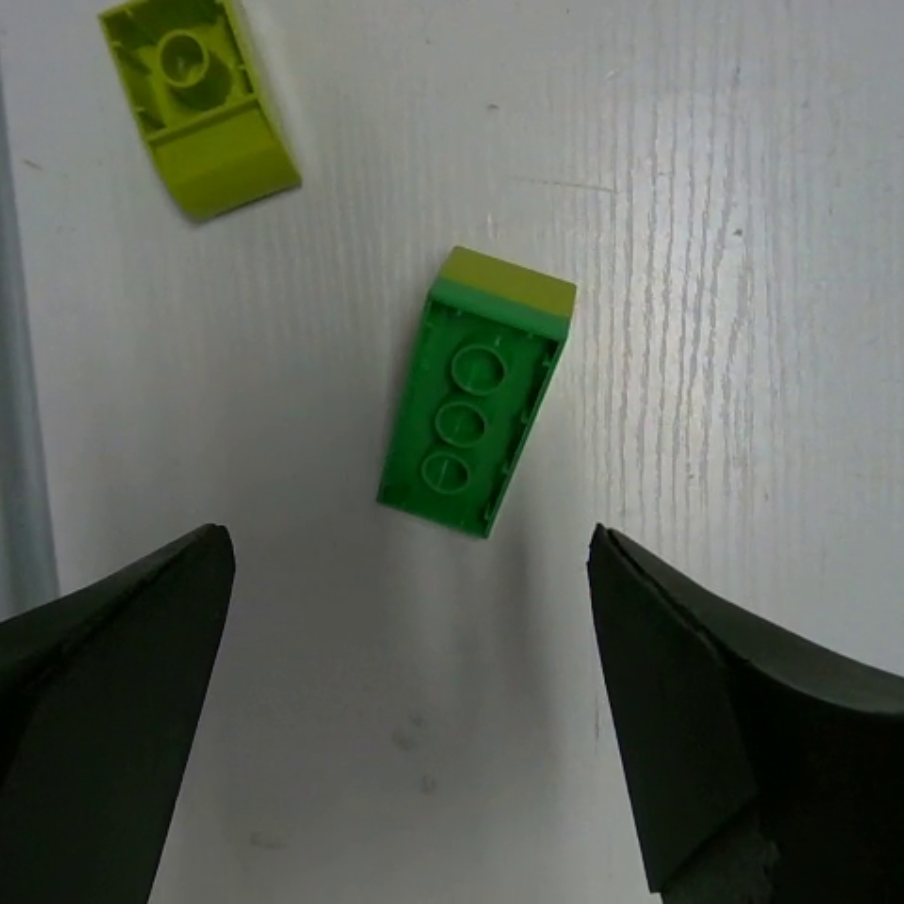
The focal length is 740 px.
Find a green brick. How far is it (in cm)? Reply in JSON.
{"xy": [496, 319], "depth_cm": 15.8}
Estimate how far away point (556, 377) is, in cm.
19.9
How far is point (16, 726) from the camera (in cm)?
7.5
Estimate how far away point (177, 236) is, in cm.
20.2
